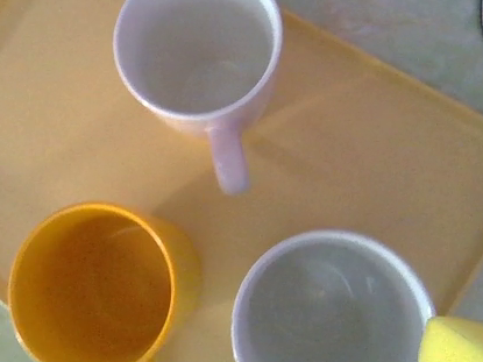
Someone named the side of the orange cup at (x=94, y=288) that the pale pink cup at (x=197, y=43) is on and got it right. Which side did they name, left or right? Right
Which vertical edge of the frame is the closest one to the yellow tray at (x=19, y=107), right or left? Left
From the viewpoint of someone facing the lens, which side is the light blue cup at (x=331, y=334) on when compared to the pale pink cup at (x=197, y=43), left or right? Left
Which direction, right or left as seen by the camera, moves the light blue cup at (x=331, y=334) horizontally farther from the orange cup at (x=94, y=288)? Right
